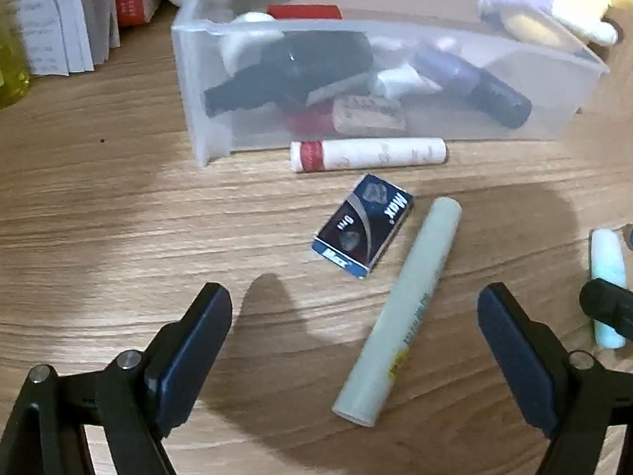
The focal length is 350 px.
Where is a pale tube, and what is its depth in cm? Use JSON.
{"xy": [366, 390], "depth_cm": 10.4}
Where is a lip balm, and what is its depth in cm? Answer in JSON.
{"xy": [350, 152], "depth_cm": 17.6}
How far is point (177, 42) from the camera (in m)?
0.116
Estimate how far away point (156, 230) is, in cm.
14.3
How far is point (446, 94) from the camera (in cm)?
18.0
